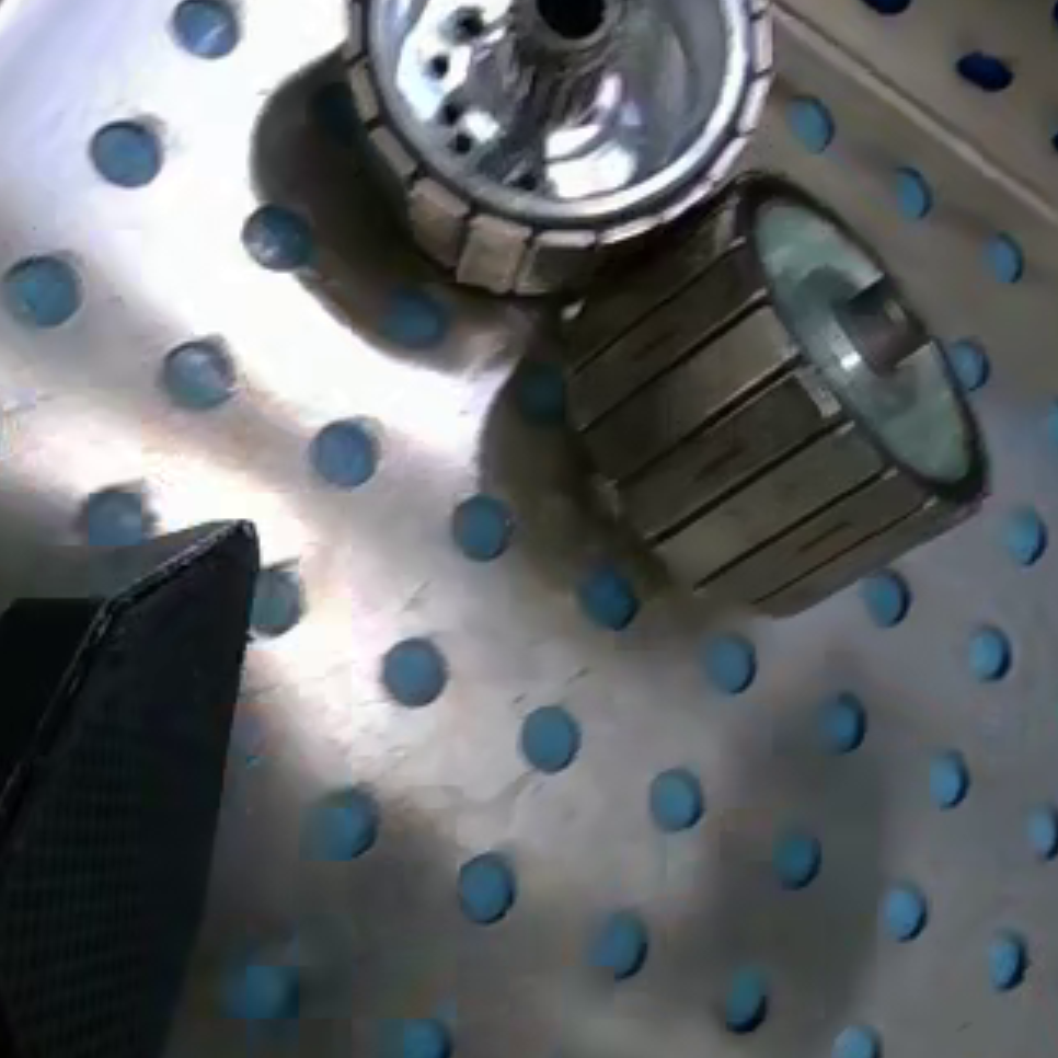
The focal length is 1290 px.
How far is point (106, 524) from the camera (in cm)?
11.6
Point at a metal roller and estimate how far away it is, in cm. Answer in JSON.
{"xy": [770, 415], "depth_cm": 10.7}
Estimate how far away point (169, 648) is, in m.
0.08
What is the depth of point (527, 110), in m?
0.11
